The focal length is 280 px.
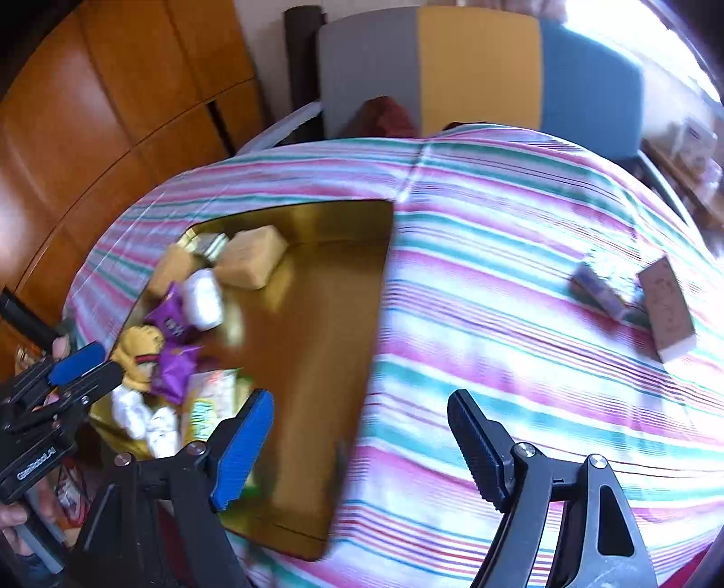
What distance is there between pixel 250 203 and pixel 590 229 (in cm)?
50.1

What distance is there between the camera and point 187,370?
220 mm

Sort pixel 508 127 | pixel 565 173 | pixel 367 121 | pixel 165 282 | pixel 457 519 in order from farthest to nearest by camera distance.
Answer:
pixel 367 121 > pixel 508 127 > pixel 565 173 > pixel 165 282 > pixel 457 519

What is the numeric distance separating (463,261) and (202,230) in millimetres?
316

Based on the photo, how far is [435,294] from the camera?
0.24 m

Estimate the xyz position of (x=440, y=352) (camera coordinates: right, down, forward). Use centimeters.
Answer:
(6.2, 2.8, 20.8)

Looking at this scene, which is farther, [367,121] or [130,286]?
[367,121]

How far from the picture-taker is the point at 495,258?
0.832ft

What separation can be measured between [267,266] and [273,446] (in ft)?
0.55

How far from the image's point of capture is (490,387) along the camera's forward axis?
187mm

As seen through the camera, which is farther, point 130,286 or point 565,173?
point 130,286

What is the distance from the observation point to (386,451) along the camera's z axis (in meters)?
0.17

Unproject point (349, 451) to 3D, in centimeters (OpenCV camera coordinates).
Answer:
(-0.7, 9.5, 18.0)

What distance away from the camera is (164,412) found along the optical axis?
195mm

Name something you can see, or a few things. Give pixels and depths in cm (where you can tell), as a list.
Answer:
- blue packet (597, 284): 20.3 cm
- brown box (668, 308)

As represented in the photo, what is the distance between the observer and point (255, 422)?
0.321 ft

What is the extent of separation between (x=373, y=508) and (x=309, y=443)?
6.7cm

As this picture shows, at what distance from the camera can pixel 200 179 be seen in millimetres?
539
